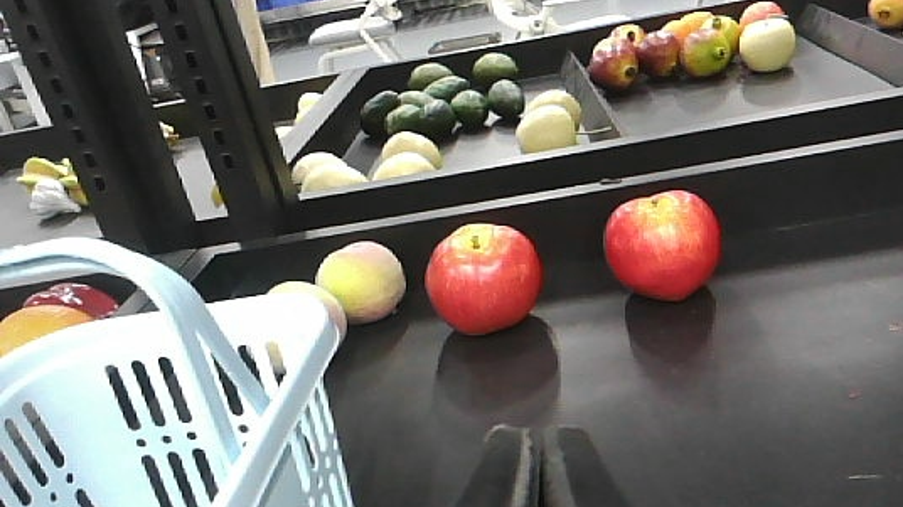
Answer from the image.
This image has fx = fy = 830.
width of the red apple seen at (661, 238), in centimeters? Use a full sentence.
Width-wise, the red apple seen at (661, 238) comes in at 9.4 cm.
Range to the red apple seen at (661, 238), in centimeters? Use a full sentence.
The depth of the red apple seen at (661, 238) is 67.0 cm.
